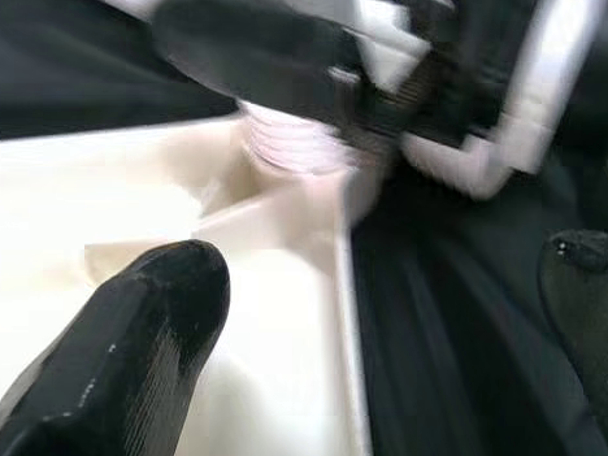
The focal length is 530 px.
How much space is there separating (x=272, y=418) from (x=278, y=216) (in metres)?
0.071

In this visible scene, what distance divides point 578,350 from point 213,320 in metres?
0.062

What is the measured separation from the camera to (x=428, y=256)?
0.224 metres

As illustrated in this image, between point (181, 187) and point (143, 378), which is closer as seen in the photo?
point (143, 378)

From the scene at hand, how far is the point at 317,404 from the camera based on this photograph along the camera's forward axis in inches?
6.92

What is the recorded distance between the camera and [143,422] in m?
0.067

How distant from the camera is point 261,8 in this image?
0.121 m

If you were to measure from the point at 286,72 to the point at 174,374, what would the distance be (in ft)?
0.245

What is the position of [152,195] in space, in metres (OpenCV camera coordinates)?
(-0.062, -0.013, 0.224)

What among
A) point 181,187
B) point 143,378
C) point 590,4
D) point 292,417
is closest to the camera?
point 143,378

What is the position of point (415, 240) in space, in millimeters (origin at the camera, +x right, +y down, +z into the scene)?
(49, 6, 228)

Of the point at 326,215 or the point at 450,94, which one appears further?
the point at 326,215

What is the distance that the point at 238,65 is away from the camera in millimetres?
129

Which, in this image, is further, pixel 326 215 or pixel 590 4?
pixel 326 215

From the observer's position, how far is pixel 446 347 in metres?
0.202

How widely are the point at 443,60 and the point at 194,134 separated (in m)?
0.121

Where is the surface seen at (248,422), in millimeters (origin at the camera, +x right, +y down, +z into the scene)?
(-18, 65, 177)

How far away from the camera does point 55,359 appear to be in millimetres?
63

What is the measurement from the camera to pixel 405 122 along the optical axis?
133mm

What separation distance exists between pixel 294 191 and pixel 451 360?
88mm

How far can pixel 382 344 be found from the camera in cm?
20.4

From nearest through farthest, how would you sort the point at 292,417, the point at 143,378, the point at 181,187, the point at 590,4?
the point at 143,378
the point at 590,4
the point at 292,417
the point at 181,187

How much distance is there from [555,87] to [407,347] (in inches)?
4.75
